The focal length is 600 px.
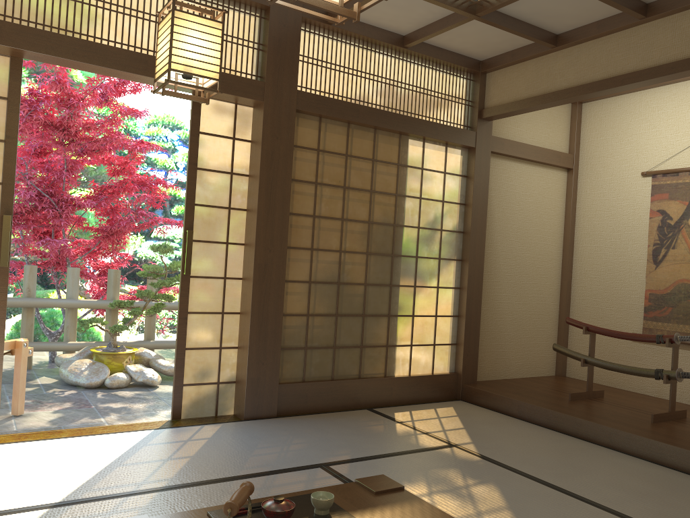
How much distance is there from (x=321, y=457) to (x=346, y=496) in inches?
58.0

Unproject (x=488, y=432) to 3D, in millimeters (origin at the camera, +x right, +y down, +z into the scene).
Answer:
(1021, 1227, 4241)

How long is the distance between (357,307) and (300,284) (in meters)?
0.55

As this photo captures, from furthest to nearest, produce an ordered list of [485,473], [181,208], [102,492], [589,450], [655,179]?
1. [181,208]
2. [655,179]
3. [589,450]
4. [485,473]
5. [102,492]

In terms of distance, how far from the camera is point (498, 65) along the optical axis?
510 centimetres

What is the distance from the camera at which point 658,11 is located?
3.93 m

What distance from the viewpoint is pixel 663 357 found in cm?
521

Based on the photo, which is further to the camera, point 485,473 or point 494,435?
point 494,435

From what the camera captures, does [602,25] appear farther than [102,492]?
Yes

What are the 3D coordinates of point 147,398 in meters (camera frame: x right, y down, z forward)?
(-1.67, 1.17, 5.04)

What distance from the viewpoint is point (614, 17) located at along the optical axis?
13.8 ft

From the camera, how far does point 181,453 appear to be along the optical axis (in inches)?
133

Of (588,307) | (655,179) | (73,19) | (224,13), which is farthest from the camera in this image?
(588,307)

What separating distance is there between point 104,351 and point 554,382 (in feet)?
14.1

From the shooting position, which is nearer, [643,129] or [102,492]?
[102,492]

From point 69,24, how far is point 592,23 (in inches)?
140

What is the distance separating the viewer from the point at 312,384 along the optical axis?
4.50 metres

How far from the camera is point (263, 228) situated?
4202 mm

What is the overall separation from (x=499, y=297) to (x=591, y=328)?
0.93 meters

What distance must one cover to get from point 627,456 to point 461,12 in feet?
10.3

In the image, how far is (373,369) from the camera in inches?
191

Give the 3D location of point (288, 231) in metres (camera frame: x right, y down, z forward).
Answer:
(-0.42, -0.21, 4.41)

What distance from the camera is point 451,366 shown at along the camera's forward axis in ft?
17.4
